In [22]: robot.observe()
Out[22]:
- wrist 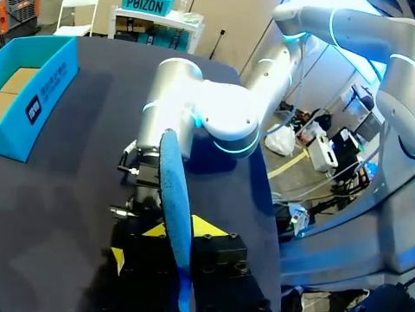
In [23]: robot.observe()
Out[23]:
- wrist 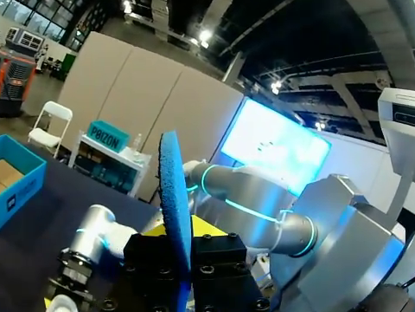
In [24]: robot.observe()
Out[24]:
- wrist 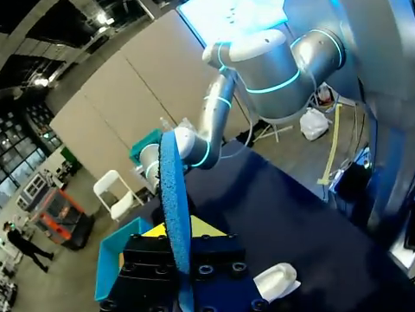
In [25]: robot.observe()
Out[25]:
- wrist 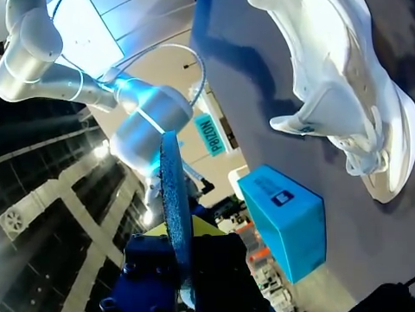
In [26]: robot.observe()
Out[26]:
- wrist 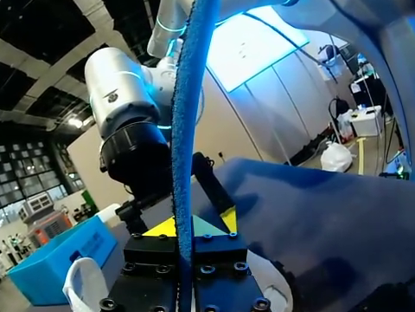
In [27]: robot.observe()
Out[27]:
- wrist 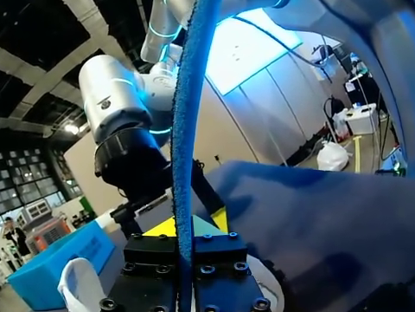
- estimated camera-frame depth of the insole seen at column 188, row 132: 5.7 centimeters
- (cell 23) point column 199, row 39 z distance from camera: 559.6 centimeters
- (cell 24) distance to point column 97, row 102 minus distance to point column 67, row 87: -319.2 centimeters
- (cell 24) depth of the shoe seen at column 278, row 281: 37.5 centimeters
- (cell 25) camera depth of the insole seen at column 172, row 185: 7.7 centimeters
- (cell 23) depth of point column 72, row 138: 199.6 centimeters
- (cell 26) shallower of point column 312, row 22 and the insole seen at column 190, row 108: the insole seen at column 190, row 108
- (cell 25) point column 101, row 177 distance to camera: 539.3 centimeters
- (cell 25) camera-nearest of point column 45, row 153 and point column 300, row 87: point column 300, row 87
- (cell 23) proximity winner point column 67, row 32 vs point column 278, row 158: point column 278, row 158
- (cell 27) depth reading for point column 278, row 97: 216.6 centimeters
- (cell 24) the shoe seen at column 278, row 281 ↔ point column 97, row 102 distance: 245.7 centimeters
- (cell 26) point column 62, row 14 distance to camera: 278.2 centimeters
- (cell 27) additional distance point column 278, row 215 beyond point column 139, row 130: 11.9 centimeters
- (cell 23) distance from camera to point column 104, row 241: 42.0 centimeters
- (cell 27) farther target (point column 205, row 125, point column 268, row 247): point column 205, row 125
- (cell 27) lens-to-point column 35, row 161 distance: 518.5 centimeters
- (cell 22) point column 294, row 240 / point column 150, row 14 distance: 177.1 centimeters
